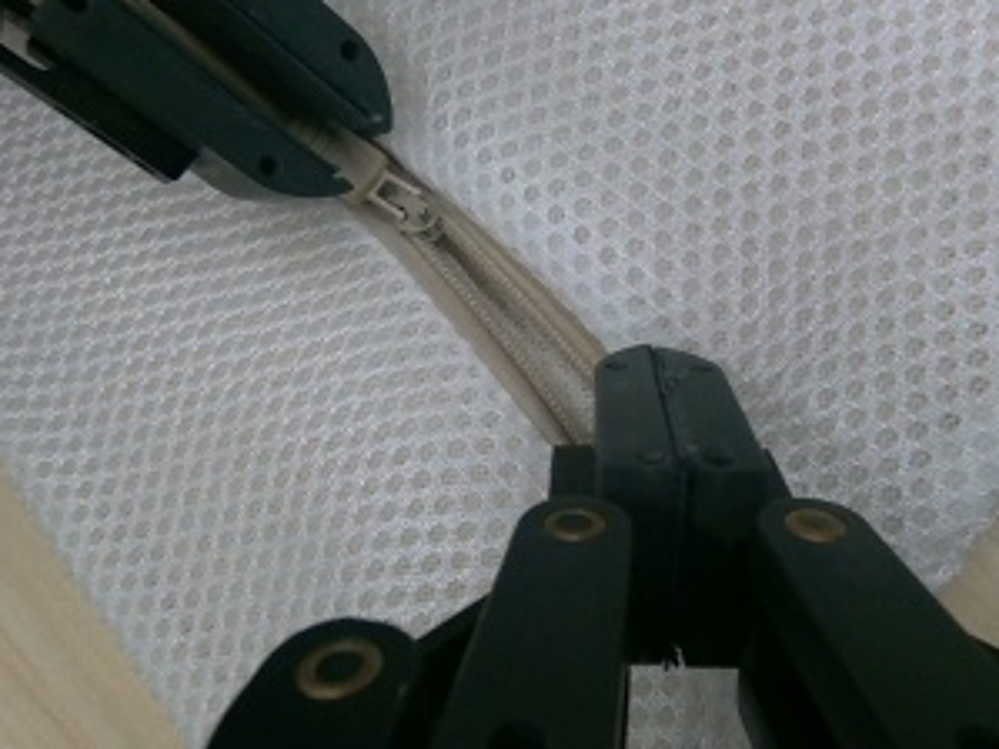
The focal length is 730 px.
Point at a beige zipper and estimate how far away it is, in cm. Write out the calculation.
Location: (519, 326)
Edges: (439, 303), (503, 249)
Size in pixels = sqrt((503 - 439)^2 + (303 - 249)^2) = 84 px
Actual size: about 1.4 cm
Distance = focal length * actual size / size in pixels = 730 * 1.4 / 84 = 12.2 cm
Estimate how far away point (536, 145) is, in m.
0.123
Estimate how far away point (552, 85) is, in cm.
12.5
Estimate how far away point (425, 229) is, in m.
0.124
